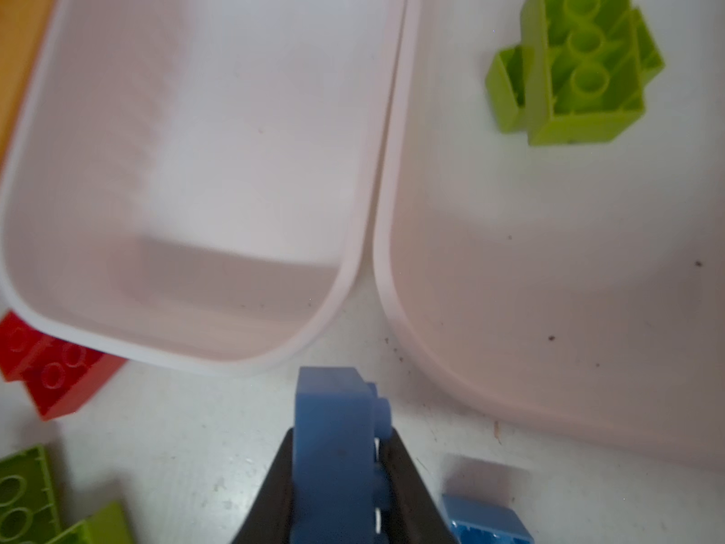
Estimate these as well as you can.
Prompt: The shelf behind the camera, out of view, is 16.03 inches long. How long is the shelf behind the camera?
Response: 16.03 inches

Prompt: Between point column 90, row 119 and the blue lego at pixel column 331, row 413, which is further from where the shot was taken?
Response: point column 90, row 119

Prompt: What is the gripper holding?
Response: The gripper is holding a blue toy brick.

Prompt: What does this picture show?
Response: A dark gripper holds a blue toy brick above a pale surface with two whitish bins and red, green and blue bricks.

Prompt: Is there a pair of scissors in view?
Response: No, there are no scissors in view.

